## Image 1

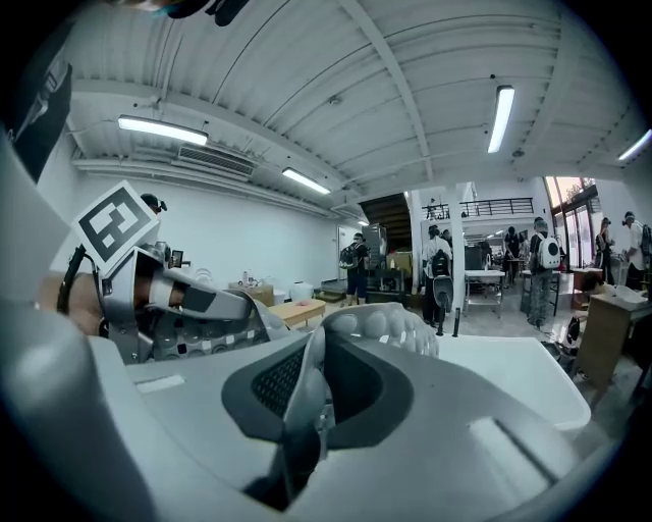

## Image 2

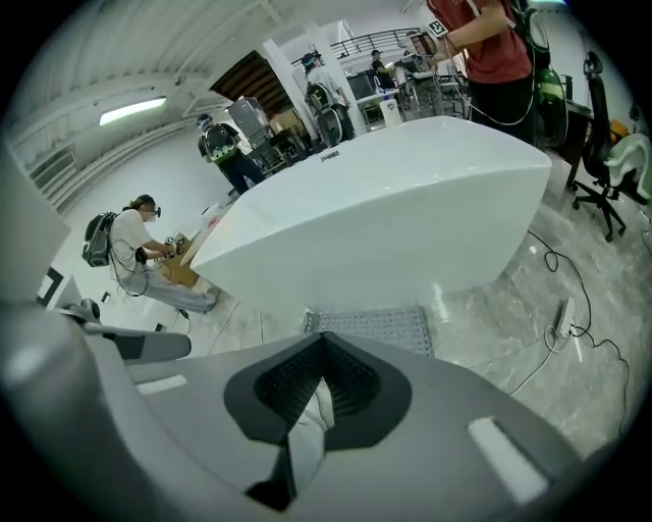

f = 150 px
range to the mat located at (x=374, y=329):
2 feet
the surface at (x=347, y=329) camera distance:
2 feet
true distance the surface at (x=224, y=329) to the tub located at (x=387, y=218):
4 feet
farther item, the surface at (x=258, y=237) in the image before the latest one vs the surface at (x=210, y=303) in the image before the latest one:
the surface at (x=258, y=237) in the image before the latest one
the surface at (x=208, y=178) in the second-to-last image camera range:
6 feet
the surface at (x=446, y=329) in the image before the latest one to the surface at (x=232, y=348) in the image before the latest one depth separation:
5 feet
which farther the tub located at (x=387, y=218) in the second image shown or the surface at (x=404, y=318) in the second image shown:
the surface at (x=404, y=318) in the second image shown
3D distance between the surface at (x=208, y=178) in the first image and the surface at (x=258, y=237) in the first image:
5 feet
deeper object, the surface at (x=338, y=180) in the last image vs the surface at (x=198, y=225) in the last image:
the surface at (x=198, y=225) in the last image
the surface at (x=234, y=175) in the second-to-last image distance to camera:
7 feet
